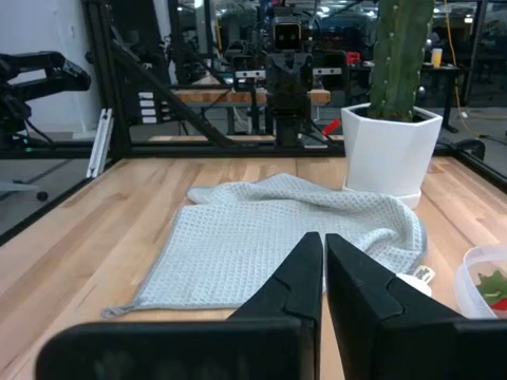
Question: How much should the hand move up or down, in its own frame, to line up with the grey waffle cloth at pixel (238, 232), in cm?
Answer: Down: 15.4 cm

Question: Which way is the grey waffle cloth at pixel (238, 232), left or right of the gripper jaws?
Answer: Left

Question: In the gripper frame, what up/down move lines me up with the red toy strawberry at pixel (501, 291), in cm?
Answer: Down: 14.4 cm

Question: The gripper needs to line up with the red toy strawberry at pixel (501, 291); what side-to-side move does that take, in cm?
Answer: Right: 17.7 cm

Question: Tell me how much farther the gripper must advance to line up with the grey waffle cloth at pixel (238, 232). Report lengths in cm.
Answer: 30.0 cm

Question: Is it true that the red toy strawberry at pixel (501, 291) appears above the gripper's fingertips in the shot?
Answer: No

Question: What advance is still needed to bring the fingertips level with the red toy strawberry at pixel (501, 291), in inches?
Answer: 6.5 in

